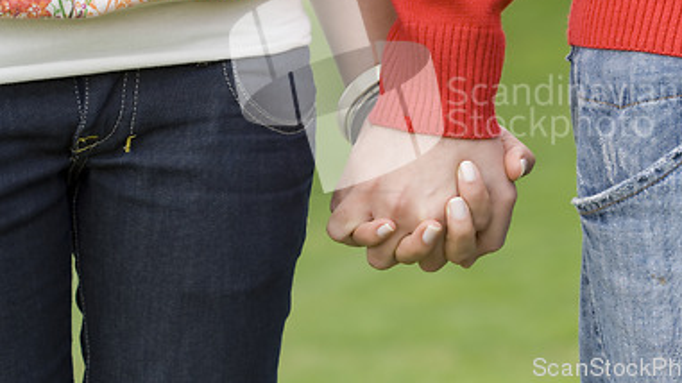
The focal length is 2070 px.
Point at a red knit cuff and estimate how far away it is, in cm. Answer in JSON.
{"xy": [441, 81], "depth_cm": 148.3}
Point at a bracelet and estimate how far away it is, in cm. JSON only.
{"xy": [358, 102], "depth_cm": 156.8}
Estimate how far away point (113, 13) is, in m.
1.383
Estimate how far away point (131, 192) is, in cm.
140.9
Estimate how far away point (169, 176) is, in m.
1.409
